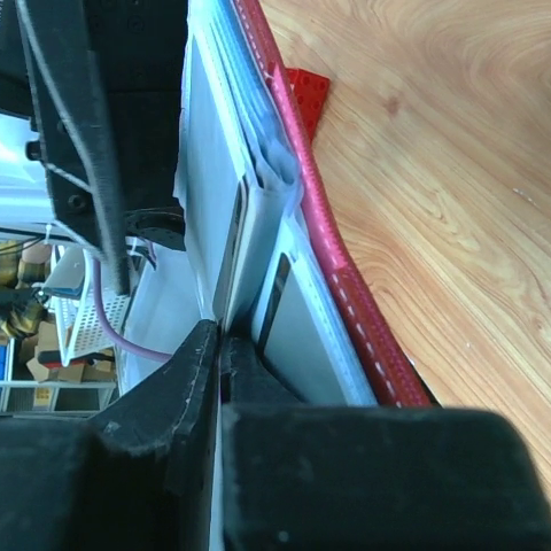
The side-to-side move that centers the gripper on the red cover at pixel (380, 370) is 0.028 metres right.
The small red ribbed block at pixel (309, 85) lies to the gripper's right.
